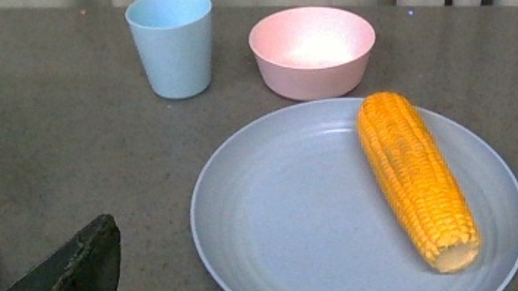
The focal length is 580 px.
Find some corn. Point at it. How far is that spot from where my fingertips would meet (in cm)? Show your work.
Where the fingertips would meet: at (356, 228), depth ≈ 10.0 cm
Corn: at (414, 180), depth ≈ 38.4 cm
Ahead = object depth − fingertip depth = 38.4 − 10.0 = 28.4 cm
Right of the fingertips ≈ 6.1 cm
Down from the fingertips ≈ 3.2 cm
Distance = √(ahead² + right² + down²) = √(28.4² + 6.1² + 3.2²) = 29.2 cm
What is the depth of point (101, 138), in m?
0.506
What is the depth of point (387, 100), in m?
0.457
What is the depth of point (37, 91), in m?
0.571
